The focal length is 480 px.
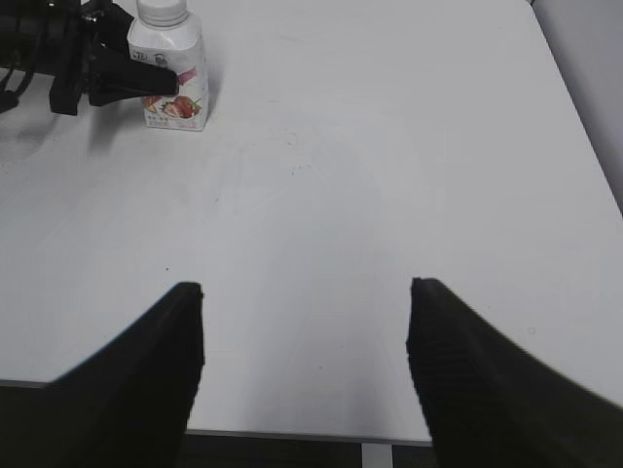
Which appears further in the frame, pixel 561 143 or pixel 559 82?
pixel 559 82

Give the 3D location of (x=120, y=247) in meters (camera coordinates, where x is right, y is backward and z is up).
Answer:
(-0.153, -0.379, -0.024)

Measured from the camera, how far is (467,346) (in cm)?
8.7

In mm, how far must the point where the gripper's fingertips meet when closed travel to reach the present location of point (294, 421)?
224

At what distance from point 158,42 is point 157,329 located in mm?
358

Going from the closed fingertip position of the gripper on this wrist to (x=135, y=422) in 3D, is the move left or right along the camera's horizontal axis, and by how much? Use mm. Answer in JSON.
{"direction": "left", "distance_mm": 27}

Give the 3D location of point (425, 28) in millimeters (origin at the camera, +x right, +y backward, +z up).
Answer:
(141, -602, 235)

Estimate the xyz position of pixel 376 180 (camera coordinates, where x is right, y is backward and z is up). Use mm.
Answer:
(59, -446, 33)

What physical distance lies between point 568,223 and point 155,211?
367mm

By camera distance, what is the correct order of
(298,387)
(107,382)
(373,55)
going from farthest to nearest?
(373,55) → (298,387) → (107,382)

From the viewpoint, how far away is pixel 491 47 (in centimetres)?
59.3

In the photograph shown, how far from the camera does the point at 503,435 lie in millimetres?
70

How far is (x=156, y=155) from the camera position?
43.8cm

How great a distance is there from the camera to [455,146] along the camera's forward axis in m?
0.484

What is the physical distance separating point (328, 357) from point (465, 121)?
30.1cm

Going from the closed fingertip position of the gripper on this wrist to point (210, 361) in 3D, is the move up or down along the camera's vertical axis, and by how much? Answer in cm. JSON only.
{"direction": "down", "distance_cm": 7.5}

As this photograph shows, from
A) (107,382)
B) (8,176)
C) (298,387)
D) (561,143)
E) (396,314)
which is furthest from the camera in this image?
(561,143)

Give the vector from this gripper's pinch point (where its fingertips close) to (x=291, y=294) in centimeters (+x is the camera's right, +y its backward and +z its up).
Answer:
(-1.6, -24.8, -3.5)

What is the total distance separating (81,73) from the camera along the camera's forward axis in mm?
370

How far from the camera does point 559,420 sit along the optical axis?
65mm

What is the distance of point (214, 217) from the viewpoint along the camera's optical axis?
404mm

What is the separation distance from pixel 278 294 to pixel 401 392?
0.370 ft

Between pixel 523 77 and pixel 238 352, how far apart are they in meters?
0.453

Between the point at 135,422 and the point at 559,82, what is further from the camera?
the point at 559,82

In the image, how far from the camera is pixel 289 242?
0.397 m

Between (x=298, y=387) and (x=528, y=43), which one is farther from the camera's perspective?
(x=528, y=43)

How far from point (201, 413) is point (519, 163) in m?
0.371
